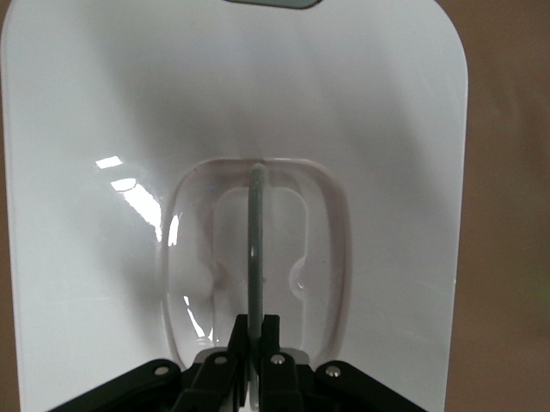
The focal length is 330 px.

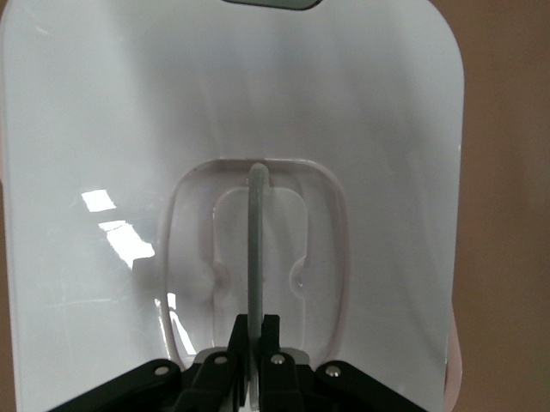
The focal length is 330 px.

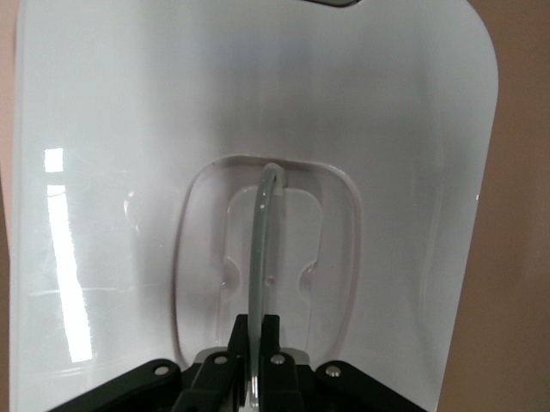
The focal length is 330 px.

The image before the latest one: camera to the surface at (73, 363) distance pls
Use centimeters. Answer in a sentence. The distance from the camera to the surface at (73, 363) comes out to 17.9 cm.
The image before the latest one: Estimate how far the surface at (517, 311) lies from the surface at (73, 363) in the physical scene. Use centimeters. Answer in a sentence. The distance from the surface at (73, 363) to the surface at (517, 311) is 44.8 cm.
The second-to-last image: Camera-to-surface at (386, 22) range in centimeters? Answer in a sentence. The surface at (386, 22) sits 19.0 cm from the camera.
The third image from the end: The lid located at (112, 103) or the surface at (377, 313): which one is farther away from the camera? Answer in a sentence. Between the surface at (377, 313) and the lid located at (112, 103), the one that lies farther from the camera is the surface at (377, 313).
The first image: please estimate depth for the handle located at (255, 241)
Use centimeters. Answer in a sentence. The handle located at (255, 241) has a depth from the camera of 16.8 cm.
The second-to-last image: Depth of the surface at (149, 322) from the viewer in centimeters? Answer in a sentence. The z-distance from the camera to the surface at (149, 322) is 19.2 cm.
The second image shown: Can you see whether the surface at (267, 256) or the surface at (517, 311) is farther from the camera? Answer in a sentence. When the surface at (267, 256) and the surface at (517, 311) are compared by camera distance, the farther is the surface at (517, 311).
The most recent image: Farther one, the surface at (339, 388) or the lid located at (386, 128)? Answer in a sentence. Of the surface at (339, 388) and the lid located at (386, 128), the more remote from the camera is the lid located at (386, 128).
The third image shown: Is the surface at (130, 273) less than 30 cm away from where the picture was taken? yes
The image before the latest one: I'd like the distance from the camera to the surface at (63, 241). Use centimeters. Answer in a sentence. From the lens, the surface at (63, 241) is about 17.9 cm away.
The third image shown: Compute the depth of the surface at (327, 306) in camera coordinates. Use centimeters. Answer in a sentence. The z-distance from the camera to the surface at (327, 306) is 20.3 cm.
